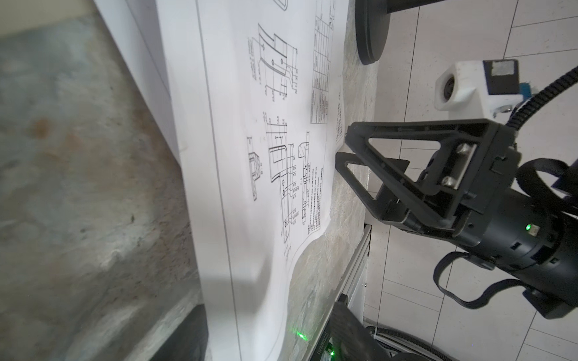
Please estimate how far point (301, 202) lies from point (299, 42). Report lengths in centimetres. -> About 10.8 cm
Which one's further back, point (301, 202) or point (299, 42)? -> Point (301, 202)
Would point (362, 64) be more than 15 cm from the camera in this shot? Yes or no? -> Yes
